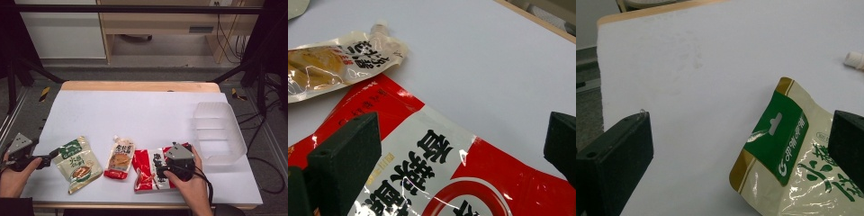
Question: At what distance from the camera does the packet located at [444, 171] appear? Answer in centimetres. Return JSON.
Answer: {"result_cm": 15.2}

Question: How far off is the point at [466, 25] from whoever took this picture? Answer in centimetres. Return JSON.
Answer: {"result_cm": 31.2}

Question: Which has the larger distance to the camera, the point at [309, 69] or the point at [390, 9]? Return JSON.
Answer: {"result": "point at [390, 9]"}

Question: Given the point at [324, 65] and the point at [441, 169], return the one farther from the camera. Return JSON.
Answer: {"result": "point at [324, 65]"}

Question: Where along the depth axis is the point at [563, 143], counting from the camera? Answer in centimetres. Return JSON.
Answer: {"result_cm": 8.2}

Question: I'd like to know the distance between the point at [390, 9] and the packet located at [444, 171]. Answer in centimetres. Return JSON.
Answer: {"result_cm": 26.3}

